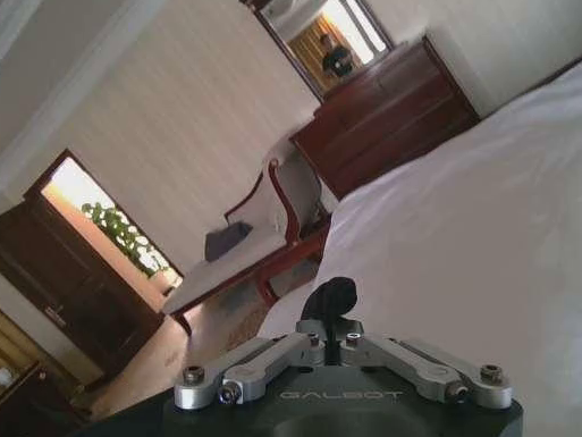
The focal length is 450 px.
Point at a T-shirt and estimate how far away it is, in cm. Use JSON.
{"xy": [334, 62], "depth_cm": 335.7}
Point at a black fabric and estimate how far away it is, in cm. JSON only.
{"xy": [220, 242], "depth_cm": 396.2}
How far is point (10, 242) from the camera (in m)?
4.38
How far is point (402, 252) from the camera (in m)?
1.09
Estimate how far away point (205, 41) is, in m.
3.54
